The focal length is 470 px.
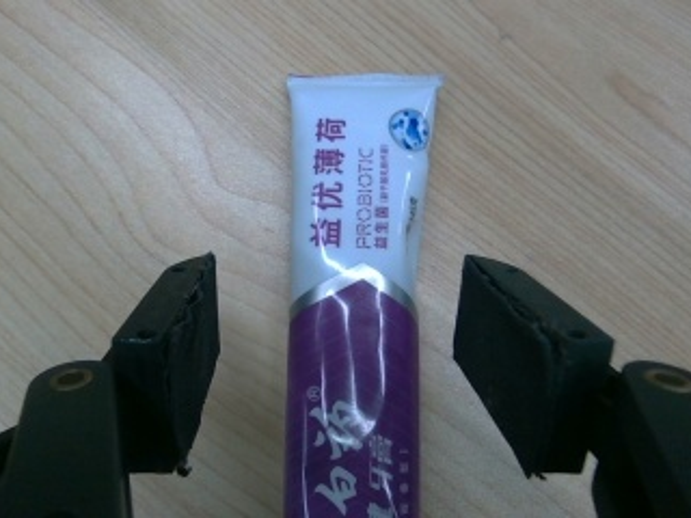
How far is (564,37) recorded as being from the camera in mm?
159

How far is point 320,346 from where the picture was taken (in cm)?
11.4

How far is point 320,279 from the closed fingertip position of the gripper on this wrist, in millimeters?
8

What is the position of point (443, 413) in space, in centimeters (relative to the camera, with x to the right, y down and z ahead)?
(2.7, 4.3, 13.4)

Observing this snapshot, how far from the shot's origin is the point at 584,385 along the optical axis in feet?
0.233

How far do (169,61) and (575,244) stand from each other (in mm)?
138

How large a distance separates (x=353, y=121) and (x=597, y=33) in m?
0.091

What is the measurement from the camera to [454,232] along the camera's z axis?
14.4 cm

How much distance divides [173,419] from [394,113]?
100mm

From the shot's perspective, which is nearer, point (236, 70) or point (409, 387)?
point (409, 387)

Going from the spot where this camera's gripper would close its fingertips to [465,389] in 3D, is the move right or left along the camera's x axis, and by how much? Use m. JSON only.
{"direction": "right", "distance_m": 0.036}

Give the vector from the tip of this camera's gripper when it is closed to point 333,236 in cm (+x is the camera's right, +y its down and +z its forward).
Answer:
(-0.1, -1.2, 0.9)

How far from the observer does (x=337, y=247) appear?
0.121 meters

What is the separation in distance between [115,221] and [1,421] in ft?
0.210

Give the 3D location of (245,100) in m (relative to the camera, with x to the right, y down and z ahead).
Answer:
(-0.032, -0.050, 0.145)

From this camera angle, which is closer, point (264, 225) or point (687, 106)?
point (264, 225)

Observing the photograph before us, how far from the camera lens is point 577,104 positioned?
155mm

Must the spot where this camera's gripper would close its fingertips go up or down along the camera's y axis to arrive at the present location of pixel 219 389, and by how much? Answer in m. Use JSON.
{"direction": "down", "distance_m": 0.030}

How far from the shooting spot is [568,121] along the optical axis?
0.505 ft

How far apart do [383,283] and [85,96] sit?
0.110 m

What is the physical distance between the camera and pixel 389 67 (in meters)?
0.151

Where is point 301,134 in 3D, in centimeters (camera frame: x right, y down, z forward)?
(-1.3, -3.5, 13.1)

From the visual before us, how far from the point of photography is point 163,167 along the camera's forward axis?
13.8 centimetres

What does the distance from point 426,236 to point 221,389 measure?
7.4 centimetres

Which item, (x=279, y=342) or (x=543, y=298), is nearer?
(x=543, y=298)

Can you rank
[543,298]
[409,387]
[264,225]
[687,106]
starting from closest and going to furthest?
[543,298], [409,387], [264,225], [687,106]

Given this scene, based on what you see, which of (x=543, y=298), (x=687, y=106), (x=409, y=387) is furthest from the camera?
(x=687, y=106)
